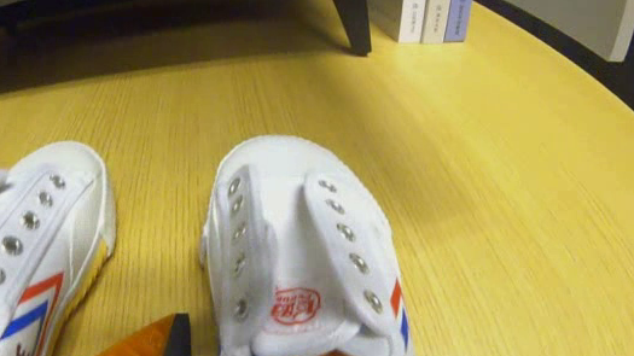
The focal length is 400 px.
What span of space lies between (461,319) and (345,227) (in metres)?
0.096

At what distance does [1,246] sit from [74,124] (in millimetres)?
200

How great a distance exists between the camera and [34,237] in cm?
13.3

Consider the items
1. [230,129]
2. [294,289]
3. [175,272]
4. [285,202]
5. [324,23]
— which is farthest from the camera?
[324,23]

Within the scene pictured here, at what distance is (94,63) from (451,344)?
1.434 ft

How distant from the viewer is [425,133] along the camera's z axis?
0.297 meters

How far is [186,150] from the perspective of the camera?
26.4 centimetres

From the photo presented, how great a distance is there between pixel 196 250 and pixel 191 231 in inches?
0.61

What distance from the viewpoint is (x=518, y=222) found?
236 millimetres

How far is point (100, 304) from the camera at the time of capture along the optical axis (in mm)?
172

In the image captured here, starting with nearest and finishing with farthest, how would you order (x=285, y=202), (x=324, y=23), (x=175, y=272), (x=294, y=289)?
1. (x=294, y=289)
2. (x=285, y=202)
3. (x=175, y=272)
4. (x=324, y=23)

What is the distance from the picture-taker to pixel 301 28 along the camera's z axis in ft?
1.438

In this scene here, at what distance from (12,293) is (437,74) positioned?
39.6 cm

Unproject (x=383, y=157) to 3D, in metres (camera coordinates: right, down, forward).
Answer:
(0.048, -0.016, 0.273)

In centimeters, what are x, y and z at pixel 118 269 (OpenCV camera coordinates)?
(-10.7, 6.1, 19.0)

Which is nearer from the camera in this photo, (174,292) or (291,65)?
(174,292)

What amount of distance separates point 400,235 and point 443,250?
0.029 meters

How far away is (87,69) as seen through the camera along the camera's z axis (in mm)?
348

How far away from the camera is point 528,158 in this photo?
285 millimetres

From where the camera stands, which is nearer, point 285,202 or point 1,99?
point 285,202

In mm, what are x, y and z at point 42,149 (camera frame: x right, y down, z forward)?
(-162, -18, 189)

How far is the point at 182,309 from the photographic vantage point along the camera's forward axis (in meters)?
0.178

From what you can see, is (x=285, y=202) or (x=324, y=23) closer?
(x=285, y=202)
